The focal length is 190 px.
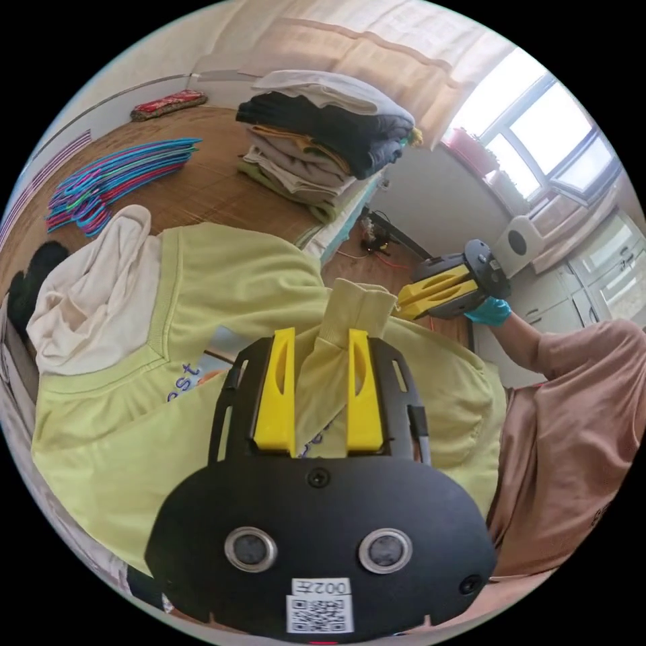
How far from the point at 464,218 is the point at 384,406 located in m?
1.901

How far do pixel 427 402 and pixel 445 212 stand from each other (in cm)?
174.7

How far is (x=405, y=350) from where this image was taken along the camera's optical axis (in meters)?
0.241

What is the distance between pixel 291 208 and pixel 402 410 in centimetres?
49.4

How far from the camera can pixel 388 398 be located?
0.075m

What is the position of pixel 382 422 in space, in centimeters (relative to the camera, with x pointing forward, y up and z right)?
(6.6, -3.6, 2.2)

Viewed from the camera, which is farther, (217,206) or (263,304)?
(217,206)

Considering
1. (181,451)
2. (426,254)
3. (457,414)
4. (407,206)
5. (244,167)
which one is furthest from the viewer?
(426,254)

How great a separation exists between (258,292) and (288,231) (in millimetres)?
198

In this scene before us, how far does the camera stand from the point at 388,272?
143.1 cm

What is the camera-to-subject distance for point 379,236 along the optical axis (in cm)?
148.7

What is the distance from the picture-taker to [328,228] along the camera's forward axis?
0.450 m

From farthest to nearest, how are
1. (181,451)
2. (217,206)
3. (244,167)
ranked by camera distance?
(244,167) > (217,206) > (181,451)

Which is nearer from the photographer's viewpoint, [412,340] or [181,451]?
[181,451]

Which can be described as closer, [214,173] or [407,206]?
[214,173]

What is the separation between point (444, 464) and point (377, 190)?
181.3 centimetres

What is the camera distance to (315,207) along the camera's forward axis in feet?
1.395

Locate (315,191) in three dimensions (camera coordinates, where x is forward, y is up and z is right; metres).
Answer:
(0.396, 0.337, -0.028)

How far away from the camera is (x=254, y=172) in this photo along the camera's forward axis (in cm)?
39.5

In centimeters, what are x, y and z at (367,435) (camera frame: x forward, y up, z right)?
(6.2, -3.9, 1.5)

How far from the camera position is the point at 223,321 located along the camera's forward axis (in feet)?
0.710

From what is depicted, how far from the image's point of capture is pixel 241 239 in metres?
0.275

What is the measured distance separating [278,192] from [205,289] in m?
0.357
